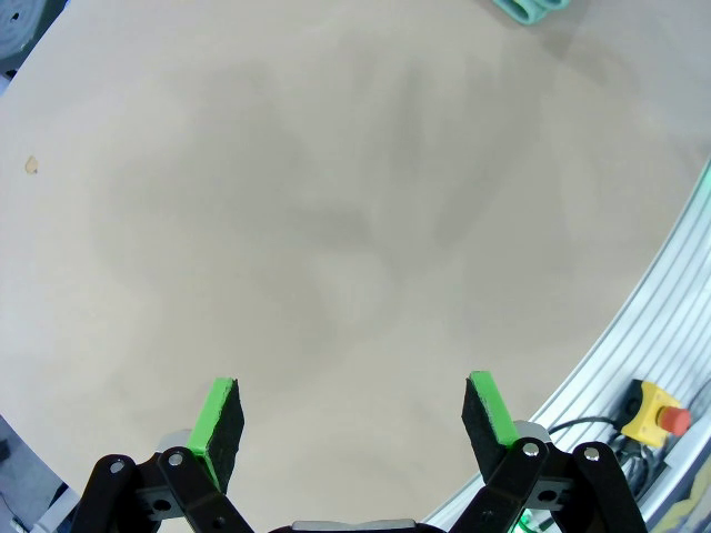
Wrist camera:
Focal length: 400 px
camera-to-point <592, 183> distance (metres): 0.300
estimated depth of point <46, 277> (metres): 0.291
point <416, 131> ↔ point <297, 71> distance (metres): 0.103
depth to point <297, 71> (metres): 0.281
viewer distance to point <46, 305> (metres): 0.293
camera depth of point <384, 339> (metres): 0.308
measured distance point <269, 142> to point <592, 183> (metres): 0.270
